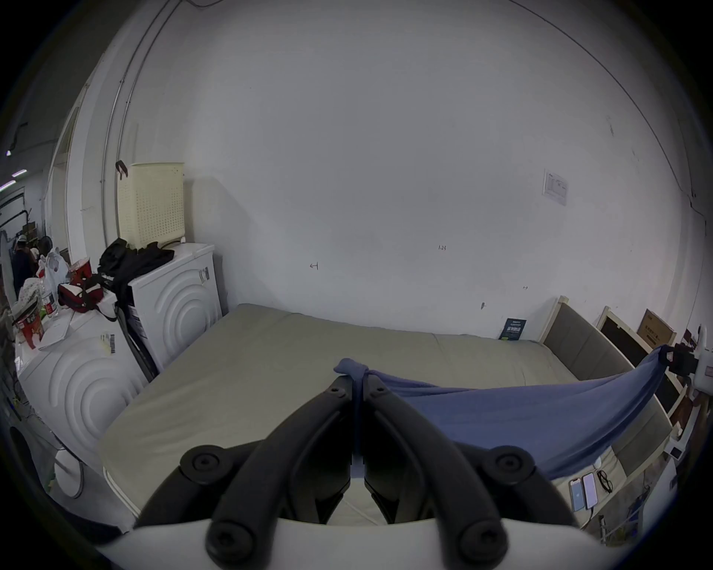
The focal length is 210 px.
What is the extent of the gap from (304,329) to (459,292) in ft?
2.720

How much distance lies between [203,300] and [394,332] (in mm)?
1056

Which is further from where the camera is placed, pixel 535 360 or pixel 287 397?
pixel 535 360

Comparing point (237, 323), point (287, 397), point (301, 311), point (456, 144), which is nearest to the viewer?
point (287, 397)

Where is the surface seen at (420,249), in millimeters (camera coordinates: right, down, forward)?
(316, -177, 1003)

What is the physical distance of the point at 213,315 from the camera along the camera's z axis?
1070 mm

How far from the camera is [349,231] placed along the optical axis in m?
1.011

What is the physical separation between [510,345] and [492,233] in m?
0.674

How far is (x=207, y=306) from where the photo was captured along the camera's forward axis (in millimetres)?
1007

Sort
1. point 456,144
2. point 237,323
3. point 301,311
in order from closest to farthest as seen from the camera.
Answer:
point 456,144 < point 237,323 < point 301,311

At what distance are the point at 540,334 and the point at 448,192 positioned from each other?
45.76 inches

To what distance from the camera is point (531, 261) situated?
933 mm

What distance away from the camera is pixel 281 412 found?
1.860 ft

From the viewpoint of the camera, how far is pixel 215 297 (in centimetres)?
107.5

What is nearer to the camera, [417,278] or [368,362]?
[368,362]

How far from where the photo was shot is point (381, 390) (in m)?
0.095

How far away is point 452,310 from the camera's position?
3.598 feet

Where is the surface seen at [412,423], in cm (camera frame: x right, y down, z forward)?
(2.0, 5.0, 6.5)

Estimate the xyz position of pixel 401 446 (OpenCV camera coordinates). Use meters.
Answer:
(0.015, 0.053, 0.056)

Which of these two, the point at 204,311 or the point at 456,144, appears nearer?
the point at 456,144

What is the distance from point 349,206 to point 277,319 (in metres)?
0.677

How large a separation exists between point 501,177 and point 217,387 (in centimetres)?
153.4

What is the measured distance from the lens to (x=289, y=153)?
89.2 centimetres
